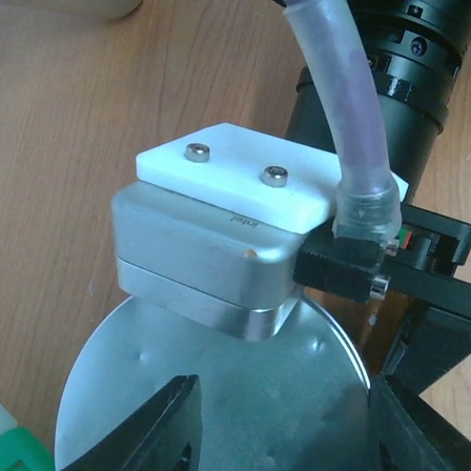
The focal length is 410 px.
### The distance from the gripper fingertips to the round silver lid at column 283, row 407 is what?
The gap is 0.4 cm.

